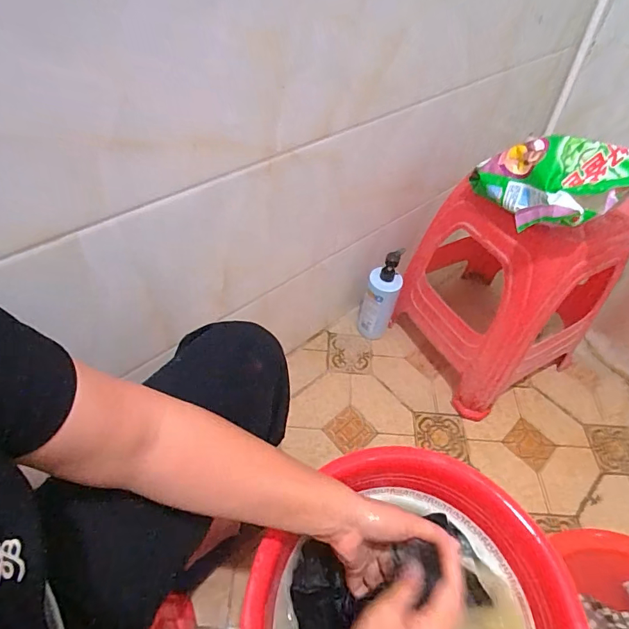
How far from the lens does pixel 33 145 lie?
18.18 inches

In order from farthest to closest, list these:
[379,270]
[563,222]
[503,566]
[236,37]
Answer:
1. [379,270]
2. [563,222]
3. [503,566]
4. [236,37]

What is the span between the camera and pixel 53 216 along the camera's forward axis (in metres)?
0.521

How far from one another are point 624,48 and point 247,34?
1211 mm

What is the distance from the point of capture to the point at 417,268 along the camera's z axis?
1.001m

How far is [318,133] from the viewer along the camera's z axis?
684mm

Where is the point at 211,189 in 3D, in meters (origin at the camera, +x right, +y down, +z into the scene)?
(-0.150, -0.184, 0.628)

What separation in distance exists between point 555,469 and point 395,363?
1.374ft

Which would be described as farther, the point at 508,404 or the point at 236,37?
the point at 508,404

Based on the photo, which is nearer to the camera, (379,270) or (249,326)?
(249,326)

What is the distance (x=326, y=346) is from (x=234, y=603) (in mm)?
564

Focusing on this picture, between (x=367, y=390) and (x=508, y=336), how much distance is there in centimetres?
35.5

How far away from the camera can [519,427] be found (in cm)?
101.0

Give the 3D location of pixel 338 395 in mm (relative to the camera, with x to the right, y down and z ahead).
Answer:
(61, 192, 1040)

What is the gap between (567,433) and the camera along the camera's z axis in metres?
1.010

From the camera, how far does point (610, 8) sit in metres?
1.087

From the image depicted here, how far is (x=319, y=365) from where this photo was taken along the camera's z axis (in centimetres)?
109.1

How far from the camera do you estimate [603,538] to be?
0.756 m

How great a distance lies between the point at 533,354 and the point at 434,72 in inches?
24.54

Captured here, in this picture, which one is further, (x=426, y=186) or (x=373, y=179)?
(x=426, y=186)

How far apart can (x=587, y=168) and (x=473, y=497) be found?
52.7 centimetres

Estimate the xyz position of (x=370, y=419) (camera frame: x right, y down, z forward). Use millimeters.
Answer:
(133, 241, 1016)

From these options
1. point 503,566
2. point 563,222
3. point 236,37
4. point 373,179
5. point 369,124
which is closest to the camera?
point 236,37
